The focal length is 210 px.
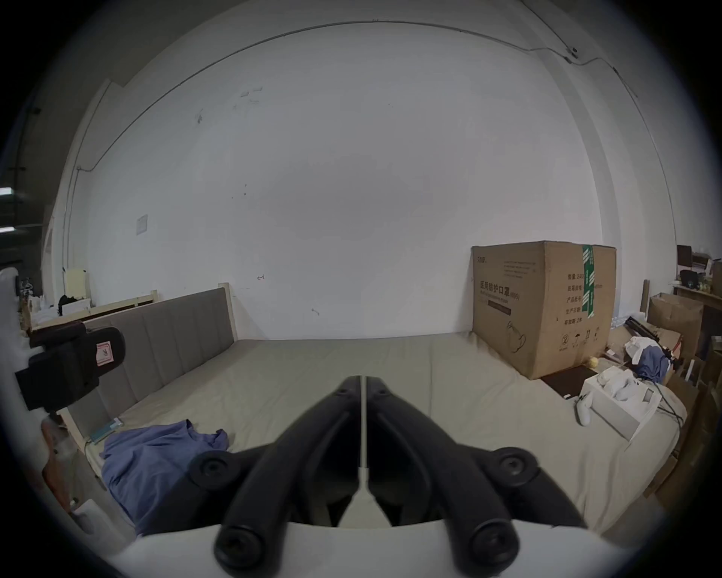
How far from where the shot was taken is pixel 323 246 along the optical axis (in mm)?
1159

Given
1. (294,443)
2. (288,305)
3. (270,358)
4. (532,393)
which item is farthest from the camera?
(288,305)

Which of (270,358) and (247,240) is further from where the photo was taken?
(247,240)

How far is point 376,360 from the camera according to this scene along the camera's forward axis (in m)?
0.901

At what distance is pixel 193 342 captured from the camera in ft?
2.780

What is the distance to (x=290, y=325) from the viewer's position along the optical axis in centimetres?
123.2

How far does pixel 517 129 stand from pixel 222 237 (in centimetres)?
215.2

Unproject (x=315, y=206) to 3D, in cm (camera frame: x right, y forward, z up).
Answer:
(-25.6, 113.0, 47.0)

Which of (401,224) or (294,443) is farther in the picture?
(401,224)

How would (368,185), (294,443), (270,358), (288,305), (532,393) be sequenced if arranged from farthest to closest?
(288,305), (368,185), (270,358), (532,393), (294,443)

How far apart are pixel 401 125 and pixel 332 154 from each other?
46.0cm

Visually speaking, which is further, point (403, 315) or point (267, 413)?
point (403, 315)

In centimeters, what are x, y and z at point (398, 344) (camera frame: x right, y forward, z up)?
(19.2, 106.6, -28.3)

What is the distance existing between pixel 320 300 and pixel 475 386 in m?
0.895

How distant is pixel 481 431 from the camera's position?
0.411 m

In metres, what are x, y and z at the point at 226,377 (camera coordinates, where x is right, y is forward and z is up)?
(-0.576, 0.749, -0.377)

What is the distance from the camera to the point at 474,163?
3.366 ft

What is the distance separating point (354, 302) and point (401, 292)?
26.4 centimetres

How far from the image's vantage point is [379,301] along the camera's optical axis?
1183mm

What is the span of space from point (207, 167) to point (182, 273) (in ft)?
2.609

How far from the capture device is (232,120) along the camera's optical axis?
1.047 m

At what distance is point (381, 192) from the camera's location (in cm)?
110.0

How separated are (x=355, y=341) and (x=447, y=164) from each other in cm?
114.8
